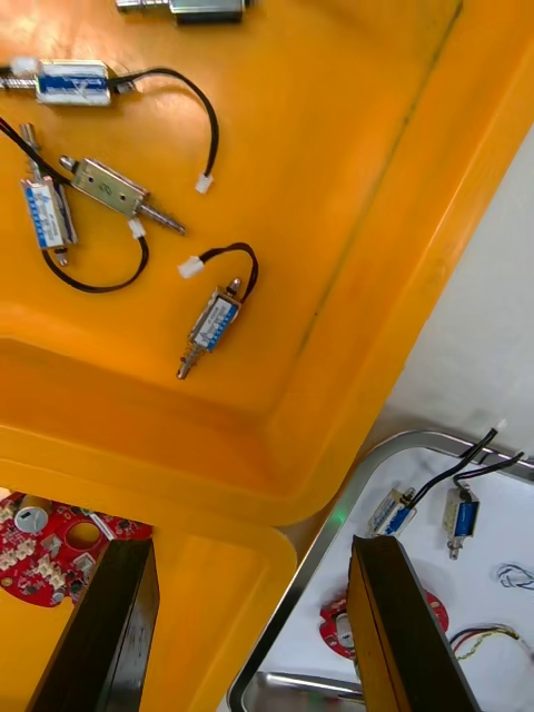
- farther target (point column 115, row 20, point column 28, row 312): Point column 28, row 312.
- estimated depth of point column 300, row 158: 21.0 centimeters.
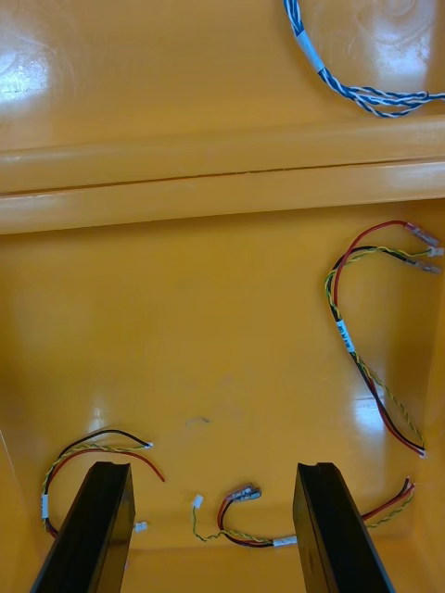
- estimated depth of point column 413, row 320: 22.9 centimeters.
